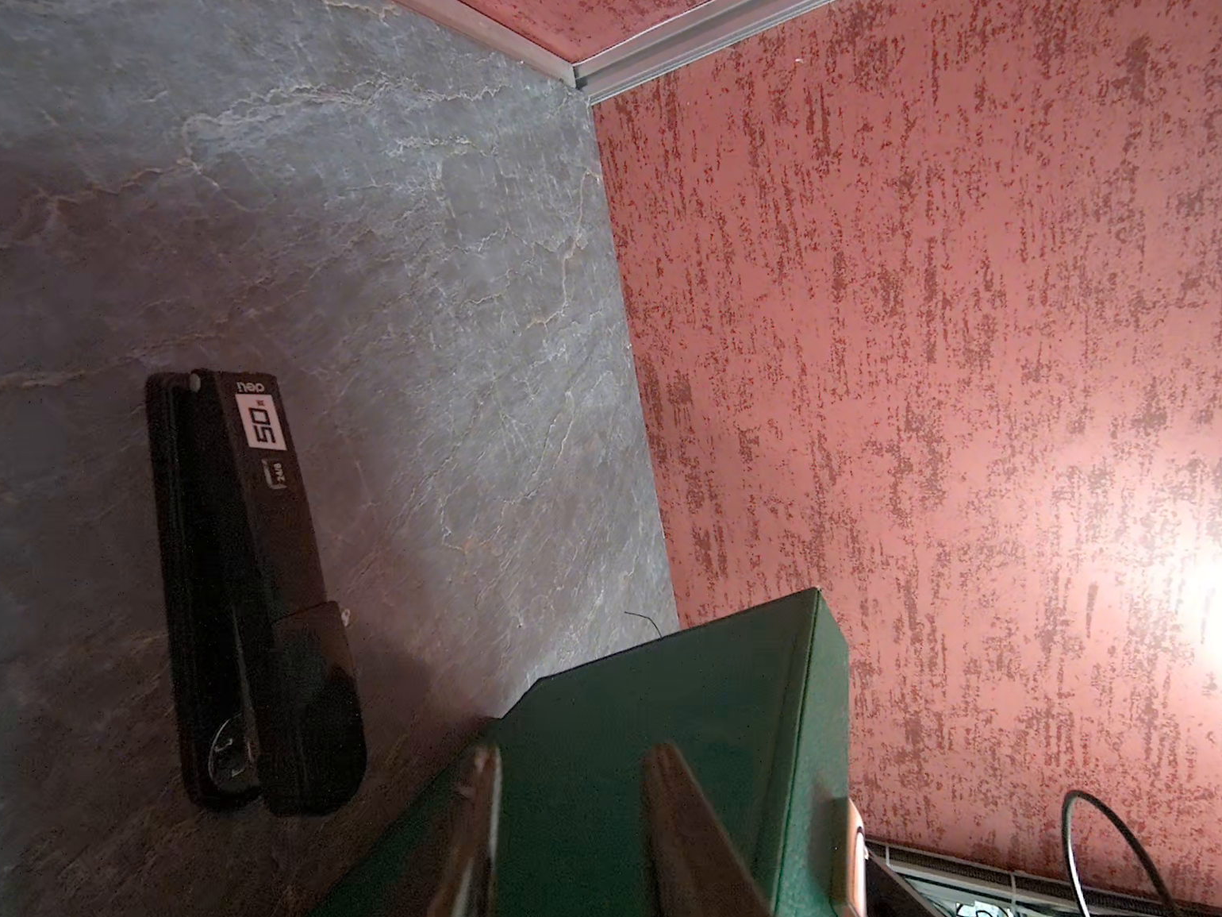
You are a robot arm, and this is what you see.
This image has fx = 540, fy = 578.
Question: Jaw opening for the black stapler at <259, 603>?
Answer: Just about 5.8cm.

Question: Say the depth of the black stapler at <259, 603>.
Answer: It's about 17.6cm away.

